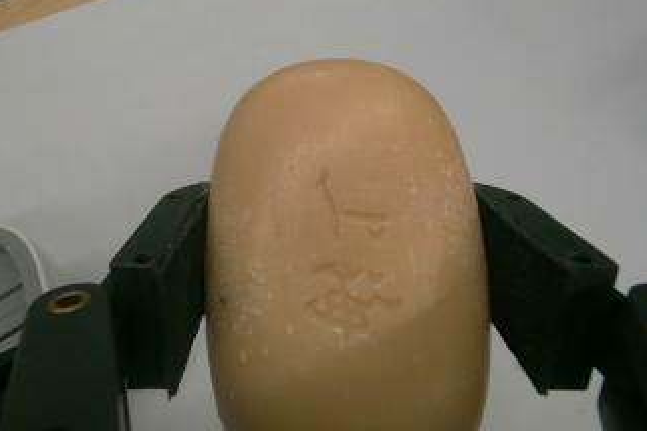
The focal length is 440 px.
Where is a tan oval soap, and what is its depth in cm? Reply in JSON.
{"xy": [347, 284], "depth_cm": 7.2}
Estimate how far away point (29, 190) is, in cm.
24.7
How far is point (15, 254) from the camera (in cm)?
16.8
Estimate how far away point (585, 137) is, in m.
0.272
